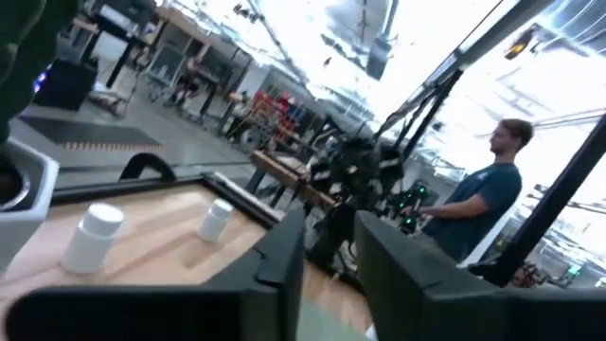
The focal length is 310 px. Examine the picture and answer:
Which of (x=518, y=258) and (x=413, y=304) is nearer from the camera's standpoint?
(x=413, y=304)

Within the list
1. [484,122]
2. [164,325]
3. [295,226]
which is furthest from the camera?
[484,122]

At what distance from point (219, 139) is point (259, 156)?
3389 mm

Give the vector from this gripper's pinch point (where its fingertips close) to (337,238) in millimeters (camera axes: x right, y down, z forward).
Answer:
(70, 142, 650)

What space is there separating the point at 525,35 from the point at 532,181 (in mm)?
1762

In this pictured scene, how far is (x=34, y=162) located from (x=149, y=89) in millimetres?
5263

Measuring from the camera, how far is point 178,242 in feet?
1.630

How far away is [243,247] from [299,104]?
14.868 ft

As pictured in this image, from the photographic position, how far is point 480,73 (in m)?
3.809

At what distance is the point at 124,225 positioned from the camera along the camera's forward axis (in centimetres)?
45.2

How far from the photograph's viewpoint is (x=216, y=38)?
490.1 centimetres

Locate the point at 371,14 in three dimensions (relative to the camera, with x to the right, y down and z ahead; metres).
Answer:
(0.900, -2.147, 4.134)

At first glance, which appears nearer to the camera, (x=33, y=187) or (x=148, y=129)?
(x=33, y=187)

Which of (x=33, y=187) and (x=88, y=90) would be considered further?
(x=88, y=90)

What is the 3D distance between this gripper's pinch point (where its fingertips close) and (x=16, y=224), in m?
0.182

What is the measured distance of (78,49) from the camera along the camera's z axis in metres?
3.470

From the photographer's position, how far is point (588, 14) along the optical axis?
225.5 cm

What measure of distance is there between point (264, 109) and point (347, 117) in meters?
1.344

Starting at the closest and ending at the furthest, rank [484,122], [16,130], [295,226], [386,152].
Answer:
[295,226]
[386,152]
[16,130]
[484,122]

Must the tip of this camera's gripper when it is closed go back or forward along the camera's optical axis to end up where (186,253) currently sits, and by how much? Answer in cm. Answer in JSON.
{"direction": "forward", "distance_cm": 36.6}

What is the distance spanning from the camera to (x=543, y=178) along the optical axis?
12.124ft

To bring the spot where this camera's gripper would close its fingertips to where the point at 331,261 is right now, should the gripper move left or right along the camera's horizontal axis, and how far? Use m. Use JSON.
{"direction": "right", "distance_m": 0.055}

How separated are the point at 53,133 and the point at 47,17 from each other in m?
3.103

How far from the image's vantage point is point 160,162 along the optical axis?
2.167 feet

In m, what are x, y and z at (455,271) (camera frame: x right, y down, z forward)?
(0.032, 0.021, 0.065)

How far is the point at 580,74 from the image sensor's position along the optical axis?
299.9 cm

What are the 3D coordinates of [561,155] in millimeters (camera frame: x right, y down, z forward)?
(3034, -204, 3596)
